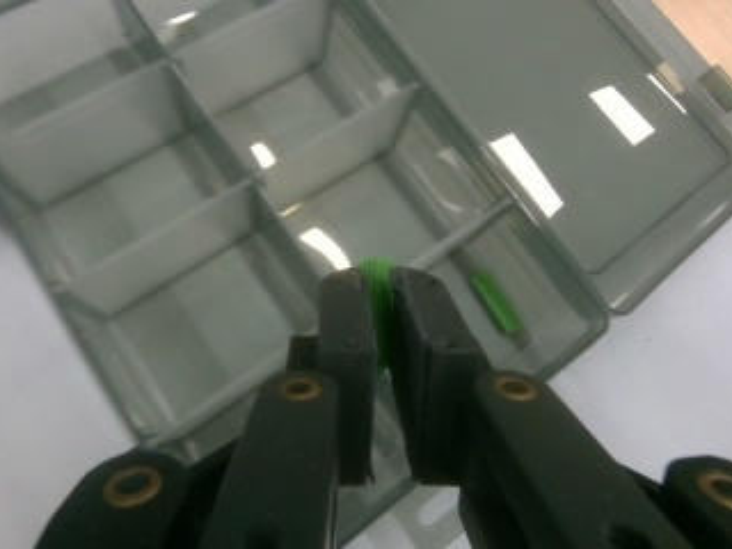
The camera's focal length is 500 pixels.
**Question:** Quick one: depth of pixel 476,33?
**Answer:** approximately 21.7 centimetres

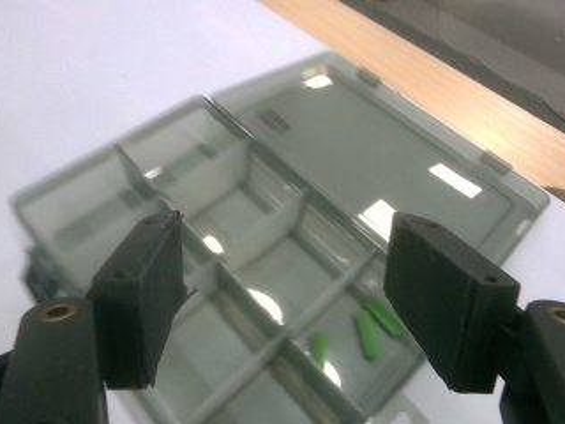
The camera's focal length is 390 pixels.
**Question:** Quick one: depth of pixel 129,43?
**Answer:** approximately 32.5 centimetres

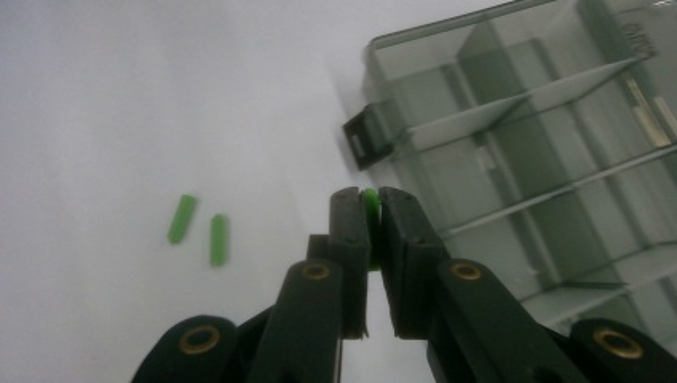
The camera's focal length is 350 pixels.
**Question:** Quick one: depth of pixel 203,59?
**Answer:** approximately 20.1 centimetres

